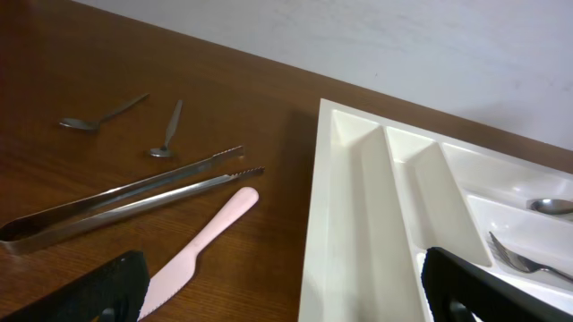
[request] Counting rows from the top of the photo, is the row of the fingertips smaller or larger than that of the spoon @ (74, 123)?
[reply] larger
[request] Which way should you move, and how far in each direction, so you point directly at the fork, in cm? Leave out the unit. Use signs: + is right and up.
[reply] (26.8, -17.8)
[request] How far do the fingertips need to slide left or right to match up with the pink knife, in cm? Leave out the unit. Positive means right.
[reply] -8.8
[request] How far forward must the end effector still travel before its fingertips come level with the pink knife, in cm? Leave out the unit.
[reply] 9.0
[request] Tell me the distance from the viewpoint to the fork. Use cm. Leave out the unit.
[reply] 33.1
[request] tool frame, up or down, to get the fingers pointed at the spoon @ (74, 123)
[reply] down
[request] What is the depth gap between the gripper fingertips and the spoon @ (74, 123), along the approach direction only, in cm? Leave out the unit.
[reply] 23.5
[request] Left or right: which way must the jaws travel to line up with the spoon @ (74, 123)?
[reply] left
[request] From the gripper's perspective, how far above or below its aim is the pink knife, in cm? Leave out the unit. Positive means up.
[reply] -10.7
